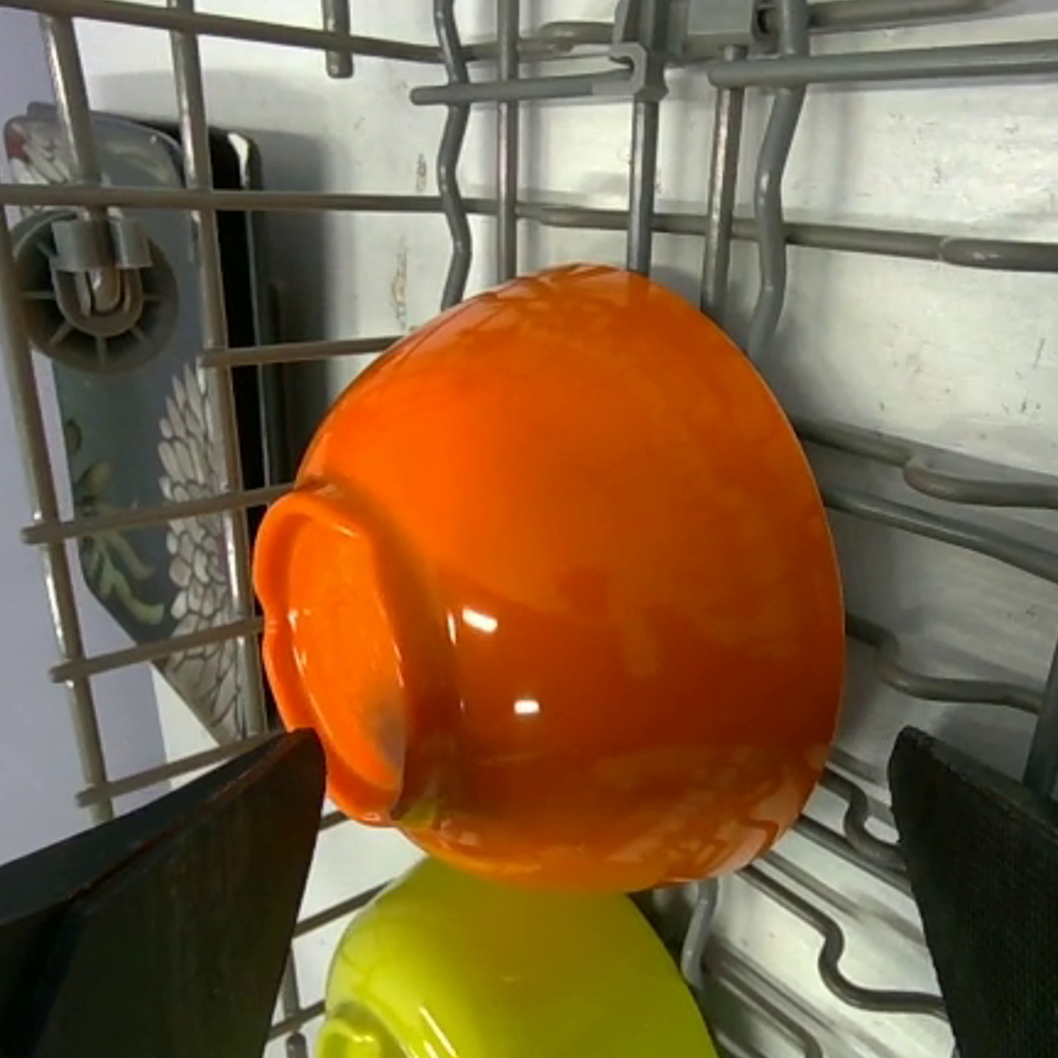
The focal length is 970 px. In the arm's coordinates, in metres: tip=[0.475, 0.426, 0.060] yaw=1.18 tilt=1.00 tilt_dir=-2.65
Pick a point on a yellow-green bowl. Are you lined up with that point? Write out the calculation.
Yellow-green bowl: pixel (517, 1032)
Going straight down, the gripper lands at: (600, 716)
Gap right in the picture ≈ -0.022 m
Gap up in the picture ≈ -0.074 m
Picture right, in the arm's axes = (cos(yaw), sin(yaw)) = (cos(1.18), sin(1.18)) = (0.381, 0.925)
Picture up, in the arm's axes = (-sin(yaw), cos(yaw)) = (-0.925, 0.381)
Move = gap right · picture right + gap up · picture up = -0.022 · (0.381, 0.925) + (-0.074) · (-0.925, 0.381) = (0.060, -0.049) m
Target = tip + move = (0.475, 0.426) + (0.060, -0.049) = (0.535, 0.377) m
Distance to move = √(0.060² + (-0.049)²) = 0.077 m
Lined up (within 0.02 m)? 0.077 ≥ 0.02, so no
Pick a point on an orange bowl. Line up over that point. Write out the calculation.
Orange bowl: pixel (544, 566)
Going straight down, the gripper lands at: (600, 716)
Gap right in the picture ≈ 0.005 m (measured parallel to the ground, though from here the point appears left of the landing spot)
Gap up in the picture ≈ 0.028 m
Picture right, in the arm's axes = (cos(yaw), sin(yaw)) = (cos(1.18), sin(1.18)) = (0.381, 0.925)
Picture up, in the arm's axes = (-sin(yaw), cos(yaw)) = (-0.925, 0.381)
Move = gap right · picture right + gap up · picture up = 0.005 · (0.381, 0.925) + 0.028 · (-0.925, 0.381) = (-0.024, 0.015) m
Target = tip + move = (0.475, 0.426) + (-0.024, 0.015) = (0.451, 0.441) m
Distance to move = √((-0.024)² + 0.015²) = 0.028 m
Lined up to begin with (within 0.02 m)? 0.028 ≥ 0.02, so no
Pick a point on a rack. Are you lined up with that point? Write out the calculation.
Rack: pixel (755, 47)
Going straight down, the gripper lands at: (600, 716)
Gap right in the picture ≈ -0.003 m
Gap up in the picture ≈ 0.097 m
Picture right, in the arm's axes = (cos(yaw), sin(yaw)) = (cos(1.18), sin(1.18)) = (0.381, 0.925)
Picture up, in the arm's axes = (-sin(yaw), cos(yaw)) = (-0.925, 0.381)
Move = gap right · picture right + gap up · picture up = -0.003 · (0.381, 0.925) + 0.097 · (-0.925, 0.381) = (-0.091, 0.034) m
Target = tip + move = (0.475, 0.426) + (-0.091, 0.034) = (0.384, 0.460) m
Distance to move = √((-0.091)² + 0.034²) = 0.097 m
Lined up (within 0.02 m)? 0.097 ≥ 0.02, so no
